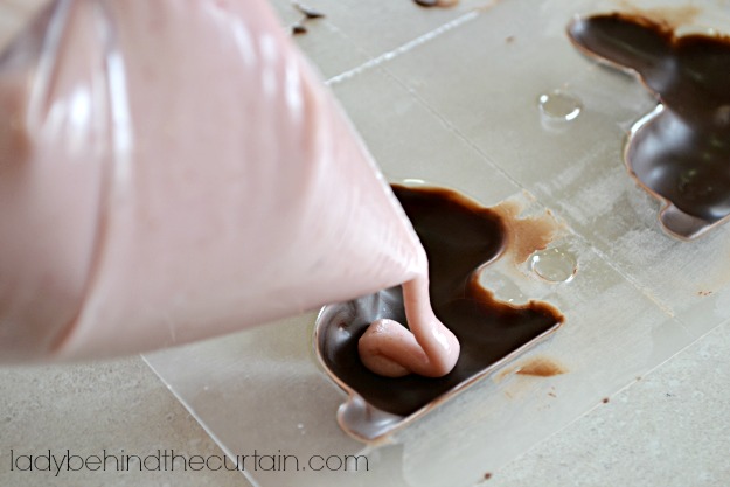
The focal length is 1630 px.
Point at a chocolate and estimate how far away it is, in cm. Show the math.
Location: (450, 303)
Opposite edges: (363, 398), (503, 216)
Size in the image = sqrt((503 - 363)**2 + (398 - 216)**2) = 230 px
Real size ~ 6.0 cm
Distance = focal length * real size / size in the image = 1630 * 6.0 / 230 = 42.5 cm
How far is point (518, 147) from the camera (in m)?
0.467
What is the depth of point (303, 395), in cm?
40.8
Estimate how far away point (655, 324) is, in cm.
42.4
